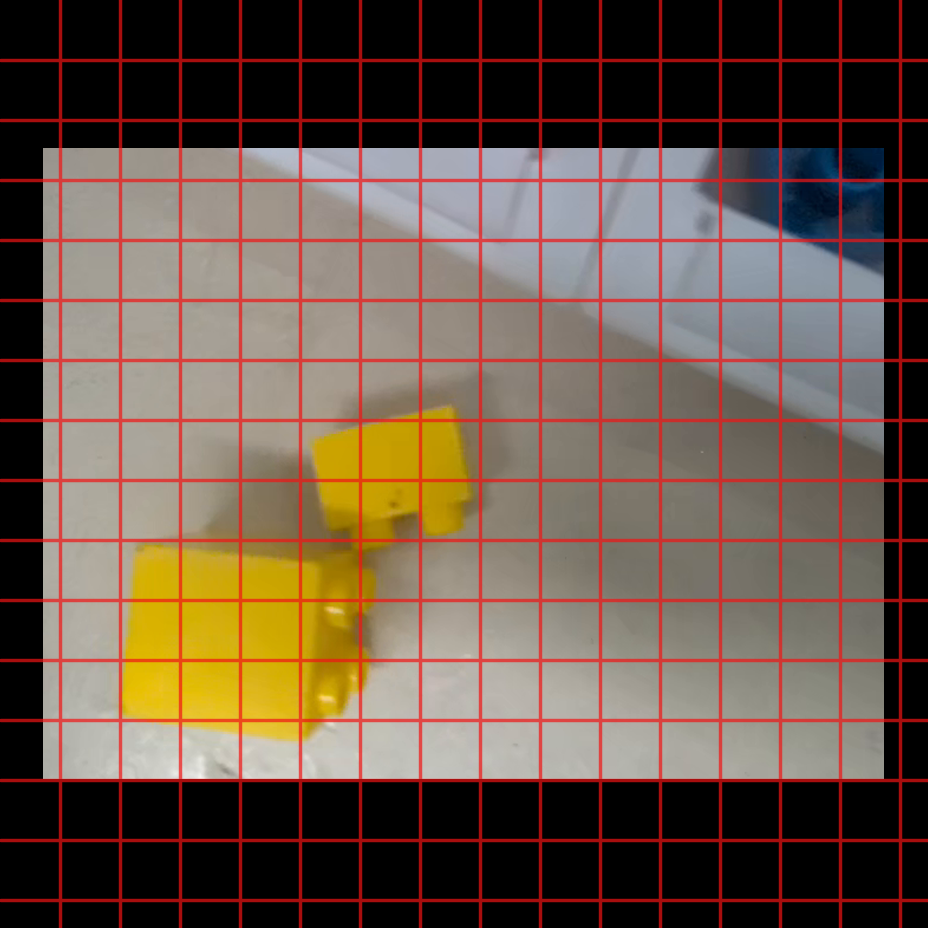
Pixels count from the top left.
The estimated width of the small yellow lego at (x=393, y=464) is 0.02 m.
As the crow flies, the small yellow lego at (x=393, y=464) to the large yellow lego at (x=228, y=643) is 0.05 m.
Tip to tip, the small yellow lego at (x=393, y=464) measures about 0.03 m.
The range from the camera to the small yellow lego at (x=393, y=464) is 0.17 m.
